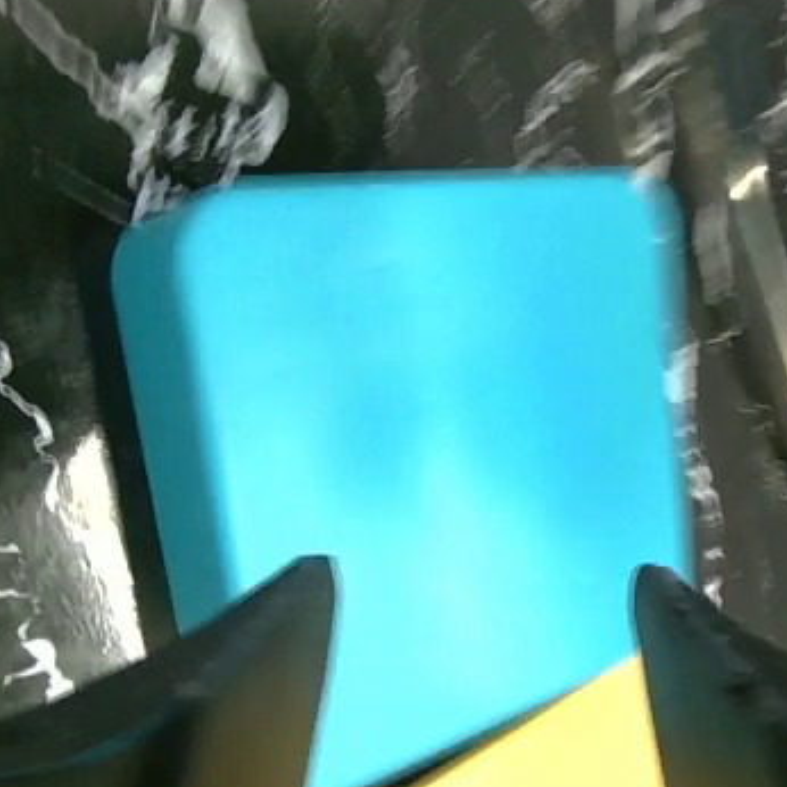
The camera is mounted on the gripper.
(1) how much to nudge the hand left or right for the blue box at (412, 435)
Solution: Should be 2.4 cm left.
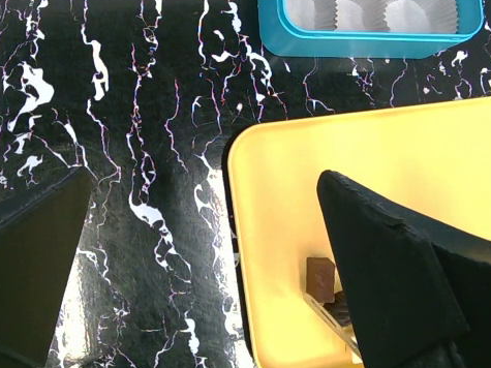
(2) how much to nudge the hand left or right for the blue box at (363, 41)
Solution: Should be 13.0 cm right.
